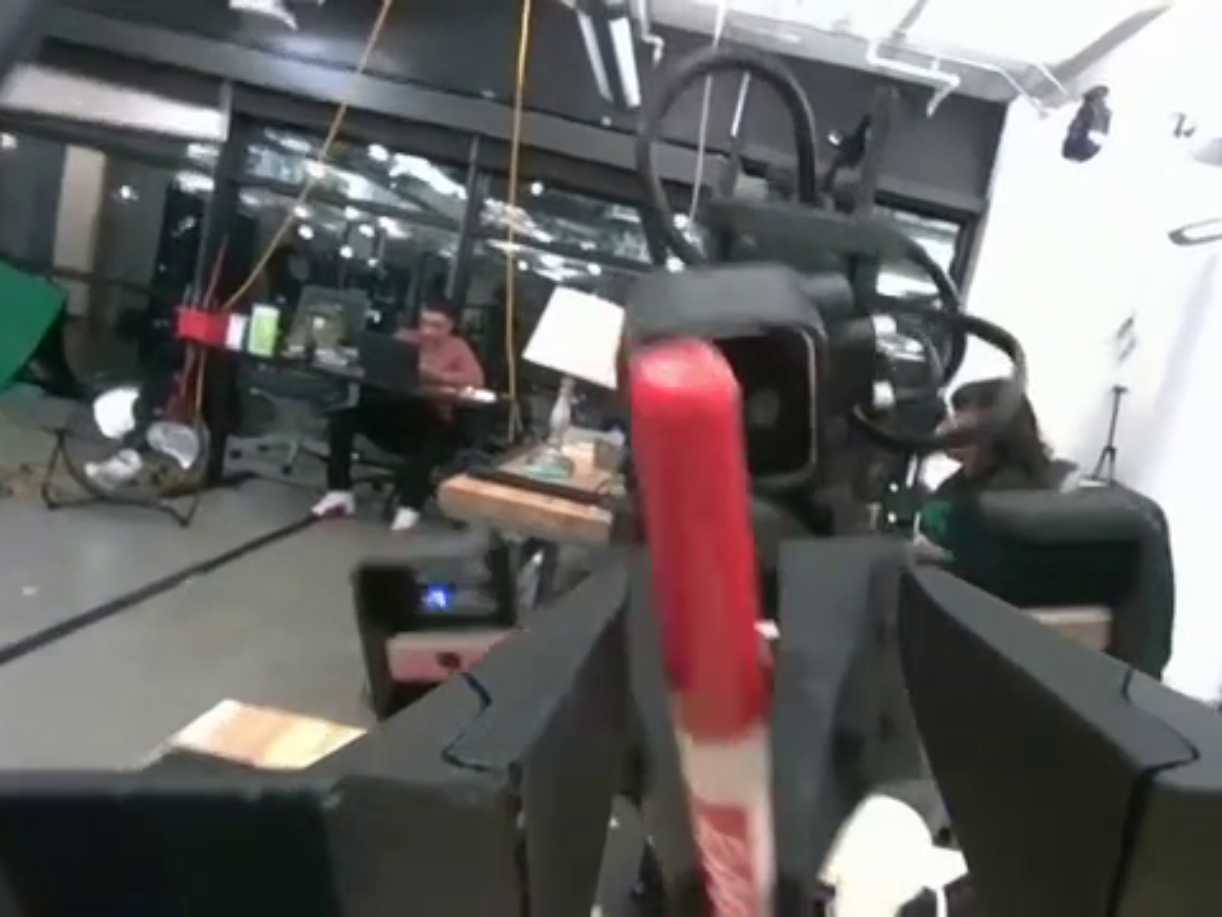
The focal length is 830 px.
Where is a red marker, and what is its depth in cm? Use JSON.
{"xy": [683, 385], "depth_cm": 8.2}
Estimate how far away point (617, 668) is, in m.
0.092
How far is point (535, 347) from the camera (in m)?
2.079
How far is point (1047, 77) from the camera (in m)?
4.281
